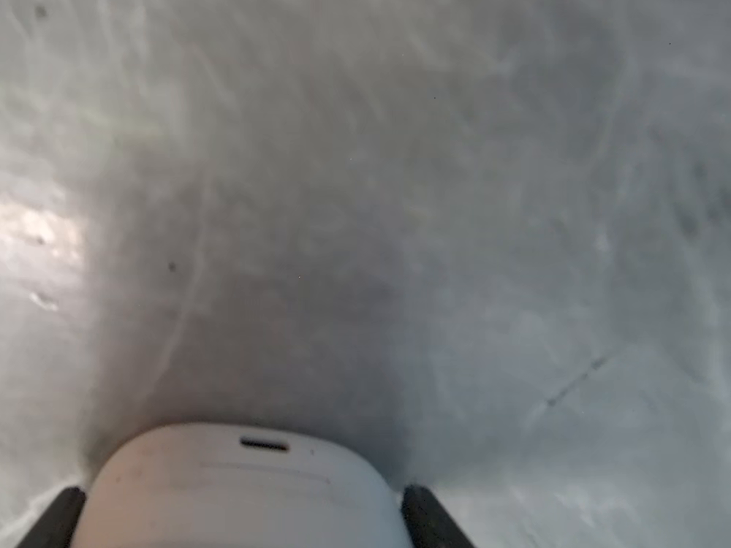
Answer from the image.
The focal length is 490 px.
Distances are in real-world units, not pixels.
The Euclidean distance from the spot at (441, 63) to the spot at (44, 221) measures 6.1 centimetres.
Seen from the camera, the spot at (145, 359) lies at a depth of 8.1 centimetres.
The camera is separated from the spot at (659, 433) by 11.5 centimetres.
